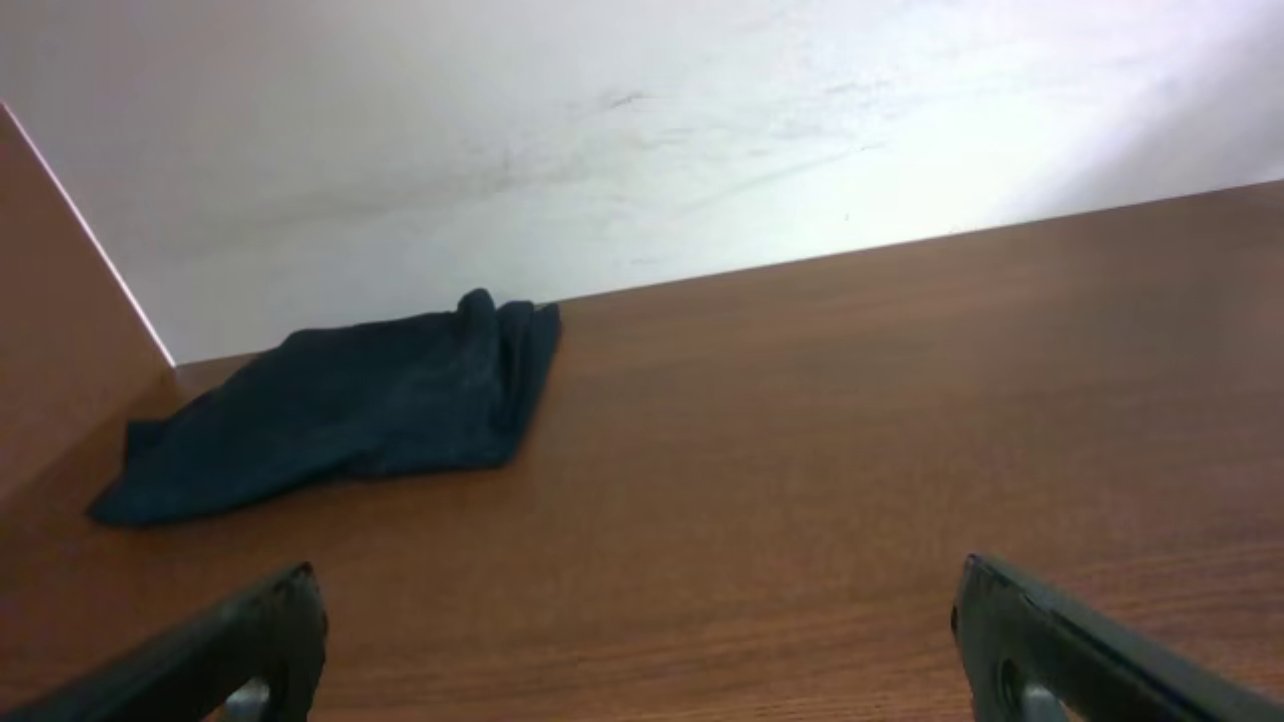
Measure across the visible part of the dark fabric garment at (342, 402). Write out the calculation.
Real size ≈ 32.0 cm
Opposite edges: (127, 439), (548, 368)
Apparent size = sqrt((548 - 127)^2 + (439 - 368)^2) = 427 px
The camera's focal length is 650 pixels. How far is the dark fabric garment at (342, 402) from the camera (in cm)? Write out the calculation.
Distance = focal length * real size / apparent size = 650 * 32.0 / 427 = 48.7 cm
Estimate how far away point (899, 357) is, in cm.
44.8
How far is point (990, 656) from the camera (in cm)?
8.6
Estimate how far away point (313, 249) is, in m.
0.636
